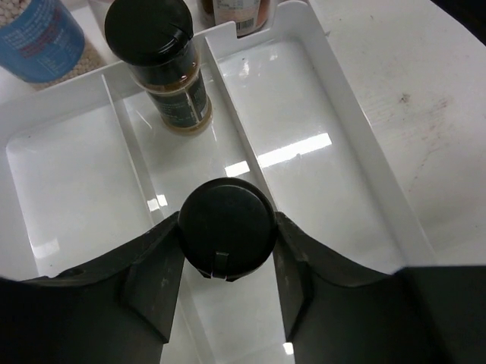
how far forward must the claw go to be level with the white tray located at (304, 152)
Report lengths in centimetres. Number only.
8.7
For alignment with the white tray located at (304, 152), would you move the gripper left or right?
right
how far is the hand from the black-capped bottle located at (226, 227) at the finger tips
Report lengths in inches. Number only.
1.2
